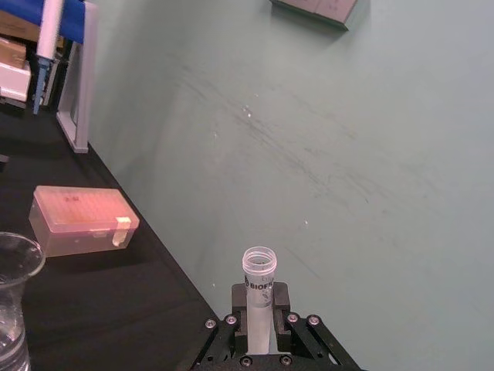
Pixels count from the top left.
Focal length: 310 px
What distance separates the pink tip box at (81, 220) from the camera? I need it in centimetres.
I'd estimate 38.4 centimetres.

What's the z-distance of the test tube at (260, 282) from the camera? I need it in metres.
0.146 metres from the camera.

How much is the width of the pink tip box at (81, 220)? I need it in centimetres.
It's about 9.2 centimetres across.

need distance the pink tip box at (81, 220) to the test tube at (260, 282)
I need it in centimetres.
32.2 centimetres

